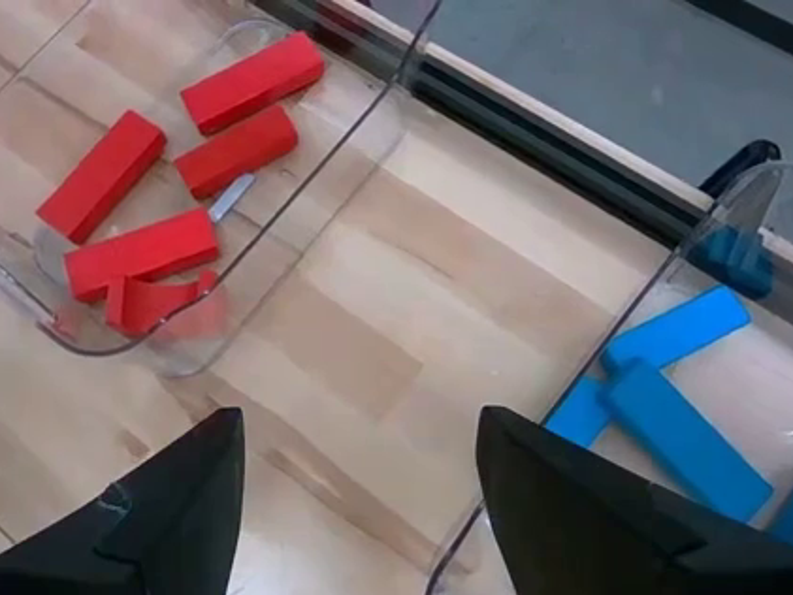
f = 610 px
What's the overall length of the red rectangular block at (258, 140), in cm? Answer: 7.5 centimeters
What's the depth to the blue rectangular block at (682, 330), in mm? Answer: 321 millimeters
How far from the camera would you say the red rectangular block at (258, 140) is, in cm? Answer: 37.4 centimeters
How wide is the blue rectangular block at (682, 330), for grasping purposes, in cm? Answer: 2.5 centimeters
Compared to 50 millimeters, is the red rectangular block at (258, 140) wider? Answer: no
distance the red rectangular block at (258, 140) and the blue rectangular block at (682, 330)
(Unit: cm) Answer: 26.2 centimeters
